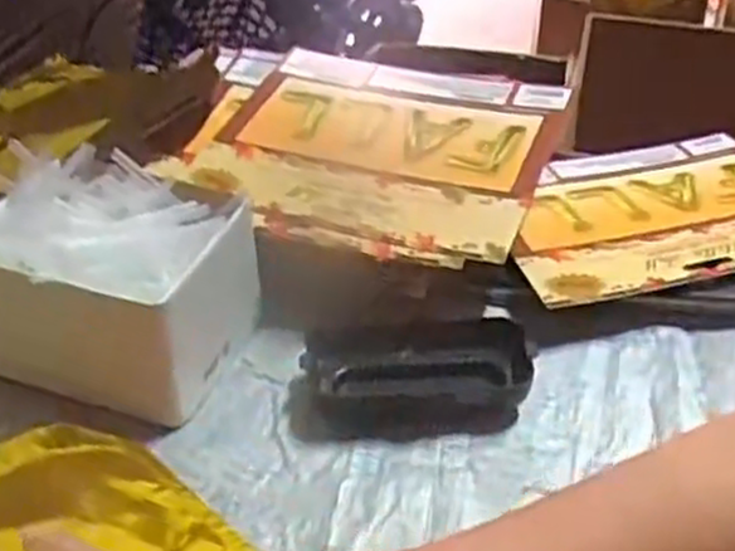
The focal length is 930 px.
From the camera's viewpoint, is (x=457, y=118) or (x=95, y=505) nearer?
(x=95, y=505)

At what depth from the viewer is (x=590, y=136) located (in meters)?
1.439

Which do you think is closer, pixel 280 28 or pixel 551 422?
pixel 551 422

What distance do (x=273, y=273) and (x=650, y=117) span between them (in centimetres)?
105.7

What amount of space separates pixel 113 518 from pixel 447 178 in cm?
24.7

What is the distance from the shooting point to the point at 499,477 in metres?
0.422

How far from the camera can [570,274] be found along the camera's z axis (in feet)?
1.656

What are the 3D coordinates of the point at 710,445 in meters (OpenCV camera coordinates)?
(0.121, 0.060, 0.326)

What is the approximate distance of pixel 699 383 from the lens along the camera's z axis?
1.518 ft

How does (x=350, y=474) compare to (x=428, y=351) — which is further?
(x=428, y=351)

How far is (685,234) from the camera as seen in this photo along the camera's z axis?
1.724ft

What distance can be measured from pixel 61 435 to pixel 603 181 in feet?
1.172

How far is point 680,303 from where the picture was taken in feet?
1.614

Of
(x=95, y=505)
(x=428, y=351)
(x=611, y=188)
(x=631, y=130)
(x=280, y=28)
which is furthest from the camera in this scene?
(x=631, y=130)

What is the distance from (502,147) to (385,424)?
0.177 metres

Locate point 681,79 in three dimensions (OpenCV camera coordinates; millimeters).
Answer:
(458, -286, 1348)

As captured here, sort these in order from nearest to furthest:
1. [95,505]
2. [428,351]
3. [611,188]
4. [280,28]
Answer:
[95,505] → [428,351] → [611,188] → [280,28]

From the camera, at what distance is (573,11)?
146.4cm

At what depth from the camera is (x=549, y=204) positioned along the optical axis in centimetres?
56.8

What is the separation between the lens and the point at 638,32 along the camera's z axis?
4.175 feet

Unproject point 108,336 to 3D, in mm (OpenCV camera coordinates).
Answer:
(-117, 28, 425)

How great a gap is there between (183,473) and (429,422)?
0.118 m

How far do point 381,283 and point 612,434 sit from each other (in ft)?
0.461
